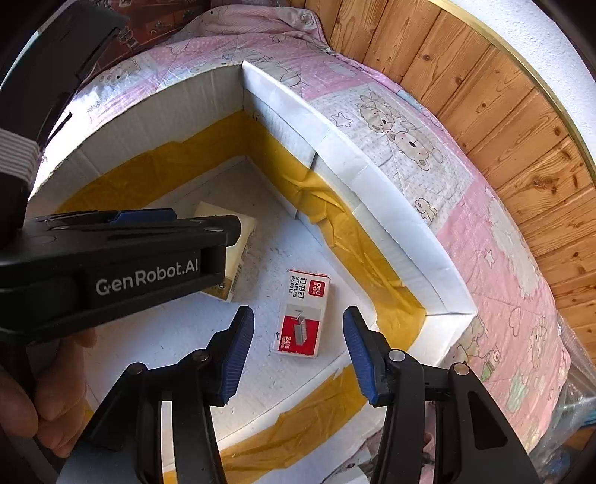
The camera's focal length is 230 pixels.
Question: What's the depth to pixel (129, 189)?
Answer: Approx. 149 mm

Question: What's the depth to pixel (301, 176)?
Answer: Approx. 164 mm

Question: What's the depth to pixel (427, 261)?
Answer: Approx. 109 mm

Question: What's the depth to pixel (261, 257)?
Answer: Approx. 204 mm

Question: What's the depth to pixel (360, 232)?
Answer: Approx. 147 mm

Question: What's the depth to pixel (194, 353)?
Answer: Approx. 77 mm

